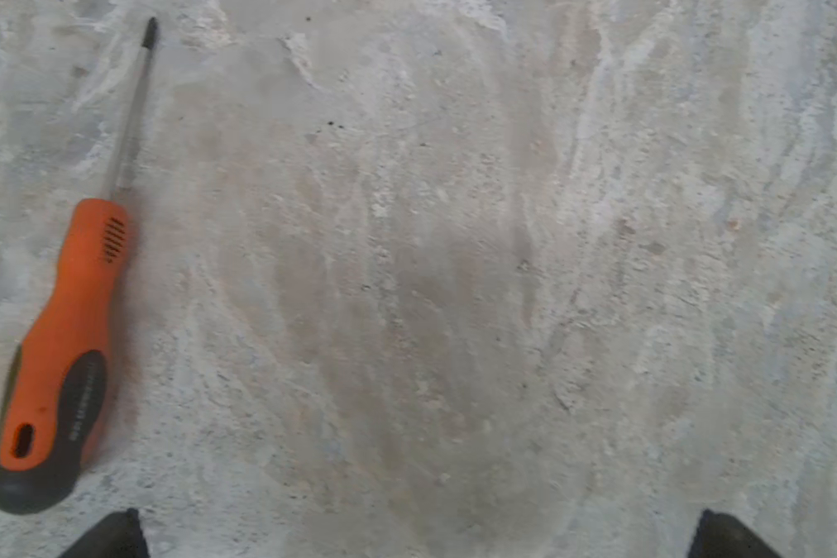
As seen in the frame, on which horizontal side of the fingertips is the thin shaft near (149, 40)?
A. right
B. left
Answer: B
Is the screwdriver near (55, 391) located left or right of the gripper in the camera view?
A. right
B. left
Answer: B
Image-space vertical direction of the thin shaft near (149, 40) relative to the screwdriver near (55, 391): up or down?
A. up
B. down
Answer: A
